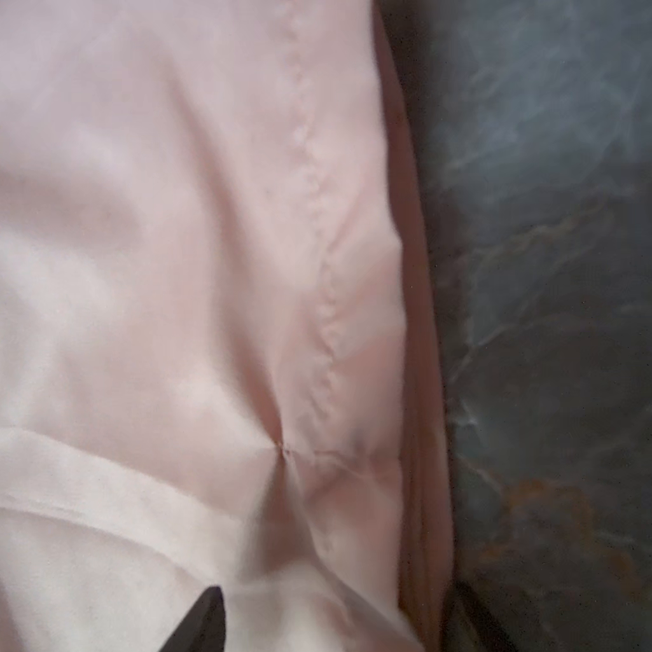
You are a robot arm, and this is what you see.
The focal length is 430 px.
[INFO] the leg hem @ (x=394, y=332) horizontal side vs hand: right
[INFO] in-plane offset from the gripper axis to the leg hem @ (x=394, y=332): right 0.016 metres, up 0.052 metres
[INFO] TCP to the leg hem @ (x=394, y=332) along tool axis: 0.027 metres
